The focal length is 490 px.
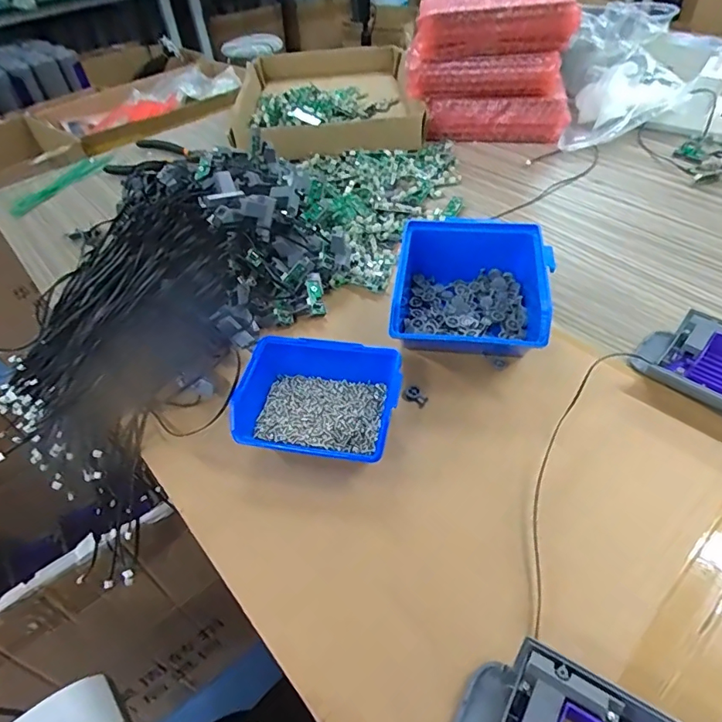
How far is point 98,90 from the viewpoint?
161.3 centimetres

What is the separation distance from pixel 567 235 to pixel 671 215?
0.125 m

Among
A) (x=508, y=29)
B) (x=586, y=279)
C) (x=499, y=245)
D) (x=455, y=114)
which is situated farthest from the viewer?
(x=455, y=114)

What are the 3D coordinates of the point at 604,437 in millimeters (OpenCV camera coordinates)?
(169, 53, 337)

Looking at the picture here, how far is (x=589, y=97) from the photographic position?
71.5 cm

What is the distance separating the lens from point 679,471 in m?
0.322

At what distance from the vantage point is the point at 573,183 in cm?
61.0

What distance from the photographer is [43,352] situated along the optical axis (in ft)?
1.435

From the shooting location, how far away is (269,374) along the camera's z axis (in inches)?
14.66

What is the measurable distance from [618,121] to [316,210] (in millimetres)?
480

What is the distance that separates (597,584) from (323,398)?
210 mm

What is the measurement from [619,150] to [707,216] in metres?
0.170

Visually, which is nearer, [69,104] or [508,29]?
[508,29]

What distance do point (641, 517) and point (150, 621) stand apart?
2.070ft

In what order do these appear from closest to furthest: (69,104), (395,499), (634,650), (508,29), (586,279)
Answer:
(634,650) → (395,499) → (586,279) → (508,29) → (69,104)

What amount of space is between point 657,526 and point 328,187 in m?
0.485

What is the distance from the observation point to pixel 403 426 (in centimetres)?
36.3

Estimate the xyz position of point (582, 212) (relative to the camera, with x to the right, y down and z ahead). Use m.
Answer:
(0.258, -0.173, 0.567)

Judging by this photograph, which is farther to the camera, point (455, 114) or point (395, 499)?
point (455, 114)

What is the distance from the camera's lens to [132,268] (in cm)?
44.1

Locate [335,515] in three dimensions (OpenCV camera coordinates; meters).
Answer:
(-0.017, 0.102, 0.321)

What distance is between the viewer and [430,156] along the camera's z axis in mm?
665

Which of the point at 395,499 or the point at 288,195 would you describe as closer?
the point at 395,499
